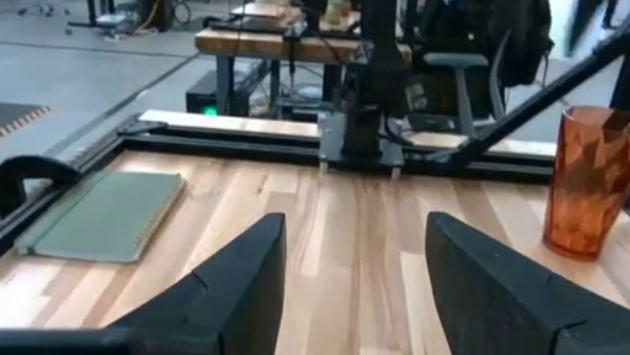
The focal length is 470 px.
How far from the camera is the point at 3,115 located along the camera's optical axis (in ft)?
10.13

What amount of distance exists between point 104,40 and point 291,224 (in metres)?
5.31

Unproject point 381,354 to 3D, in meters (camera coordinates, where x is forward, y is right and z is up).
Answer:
(0.394, 0.055, -0.145)

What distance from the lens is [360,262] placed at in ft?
1.65

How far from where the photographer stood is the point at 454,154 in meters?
0.69

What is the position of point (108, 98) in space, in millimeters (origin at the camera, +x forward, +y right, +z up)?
(3490, -1540, 593)

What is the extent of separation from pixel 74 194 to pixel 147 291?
20.6cm

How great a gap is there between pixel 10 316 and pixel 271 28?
150.9 cm

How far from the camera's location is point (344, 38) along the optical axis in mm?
1701

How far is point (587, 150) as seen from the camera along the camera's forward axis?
0.48 m

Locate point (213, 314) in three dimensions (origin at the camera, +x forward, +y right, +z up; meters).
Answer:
(0.062, -0.013, -0.018)

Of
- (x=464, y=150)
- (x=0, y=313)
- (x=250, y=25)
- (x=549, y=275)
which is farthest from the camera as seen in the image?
(x=250, y=25)

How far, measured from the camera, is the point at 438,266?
9.8cm

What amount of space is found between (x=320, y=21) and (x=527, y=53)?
3.097 ft

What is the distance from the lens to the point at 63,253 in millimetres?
477

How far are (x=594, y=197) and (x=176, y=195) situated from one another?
18.88 inches

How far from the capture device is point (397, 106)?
2.236ft

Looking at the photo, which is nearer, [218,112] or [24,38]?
[218,112]

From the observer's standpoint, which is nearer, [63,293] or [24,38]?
[63,293]

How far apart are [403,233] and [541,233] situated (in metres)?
0.17

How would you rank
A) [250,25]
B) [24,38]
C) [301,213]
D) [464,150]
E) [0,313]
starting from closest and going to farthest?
1. [0,313]
2. [301,213]
3. [464,150]
4. [250,25]
5. [24,38]

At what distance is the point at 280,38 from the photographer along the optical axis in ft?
5.49

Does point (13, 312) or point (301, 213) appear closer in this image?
point (13, 312)
